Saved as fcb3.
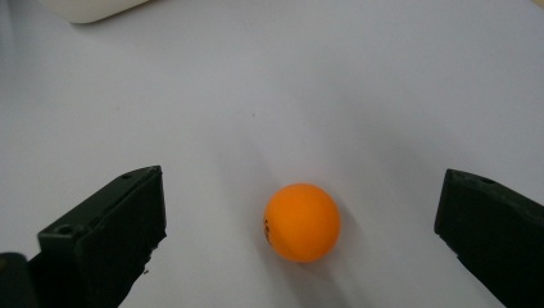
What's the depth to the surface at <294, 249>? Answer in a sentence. Measured from the camera, the surface at <294, 249> is 13.2 cm away.
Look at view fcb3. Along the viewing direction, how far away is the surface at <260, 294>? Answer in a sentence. The distance between the lens and the surface at <260, 294> is 15.1 cm.
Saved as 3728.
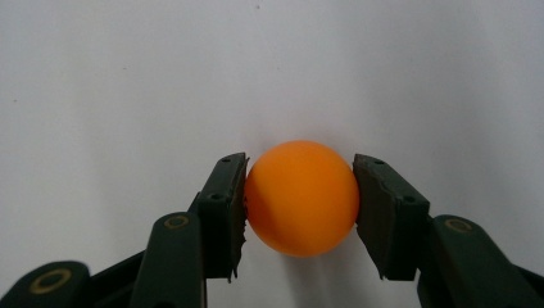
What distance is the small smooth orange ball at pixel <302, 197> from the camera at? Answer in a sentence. The small smooth orange ball at pixel <302, 197> appears at a camera distance of 6.9 cm.
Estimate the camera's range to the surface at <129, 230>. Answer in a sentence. The surface at <129, 230> lies at roughly 12.8 cm from the camera.
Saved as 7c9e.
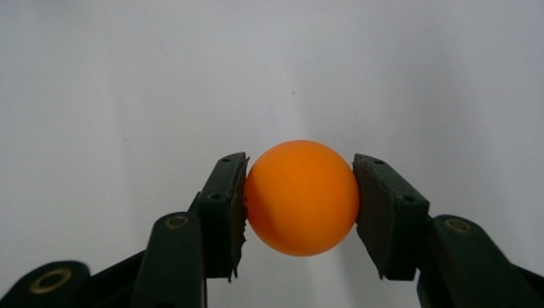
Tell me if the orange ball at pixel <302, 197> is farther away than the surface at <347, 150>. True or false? False
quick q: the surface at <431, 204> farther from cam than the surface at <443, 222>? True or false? True
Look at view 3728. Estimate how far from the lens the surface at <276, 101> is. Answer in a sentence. The camera sees the surface at <276, 101> at a depth of 12.6 cm.
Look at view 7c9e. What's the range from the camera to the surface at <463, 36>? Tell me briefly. The scene depth at the surface at <463, 36> is 19.2 cm.
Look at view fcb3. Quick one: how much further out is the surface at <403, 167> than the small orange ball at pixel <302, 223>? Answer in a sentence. From the viewpoint, the surface at <403, 167> is farther than the small orange ball at pixel <302, 223> by approximately 4.5 cm.
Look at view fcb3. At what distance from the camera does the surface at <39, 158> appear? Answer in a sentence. Along the camera's viewing axis, the surface at <39, 158> is 19.6 cm out.
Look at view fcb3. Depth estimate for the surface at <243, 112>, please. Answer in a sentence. The distance from the camera to the surface at <243, 112> is 19.9 cm.
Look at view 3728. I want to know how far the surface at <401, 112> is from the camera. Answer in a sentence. Measured from the camera, the surface at <401, 112> is 12.2 cm away.
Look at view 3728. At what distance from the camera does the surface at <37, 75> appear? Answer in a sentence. The z-distance from the camera to the surface at <37, 75> is 13.5 cm.
